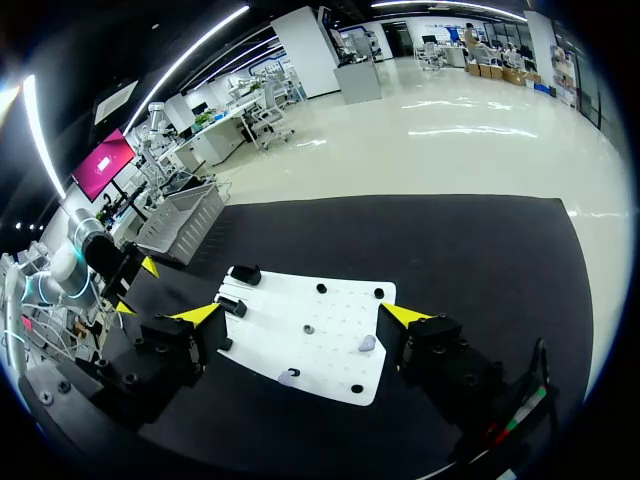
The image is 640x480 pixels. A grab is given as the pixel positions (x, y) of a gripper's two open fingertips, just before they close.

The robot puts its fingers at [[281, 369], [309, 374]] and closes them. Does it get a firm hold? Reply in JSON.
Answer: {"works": true}

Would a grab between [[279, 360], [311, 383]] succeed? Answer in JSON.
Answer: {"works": true}

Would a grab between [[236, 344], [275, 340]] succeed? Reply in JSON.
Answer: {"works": false, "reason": "misses"}

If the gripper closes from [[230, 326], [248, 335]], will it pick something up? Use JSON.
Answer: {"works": false, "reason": "misses"}

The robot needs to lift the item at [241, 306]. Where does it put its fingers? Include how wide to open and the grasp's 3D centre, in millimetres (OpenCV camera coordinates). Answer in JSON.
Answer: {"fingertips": [[241, 330], [248, 296]], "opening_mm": 59, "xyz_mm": [-98, 124, 303]}

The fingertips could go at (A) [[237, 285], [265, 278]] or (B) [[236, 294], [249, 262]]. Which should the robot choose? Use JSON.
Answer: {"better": "B", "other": "finger_hits_object"}

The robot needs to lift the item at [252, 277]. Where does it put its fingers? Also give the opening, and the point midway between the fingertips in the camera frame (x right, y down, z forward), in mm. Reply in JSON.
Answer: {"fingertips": [[232, 281], [273, 271]], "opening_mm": 86, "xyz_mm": [-97, 75, 351]}

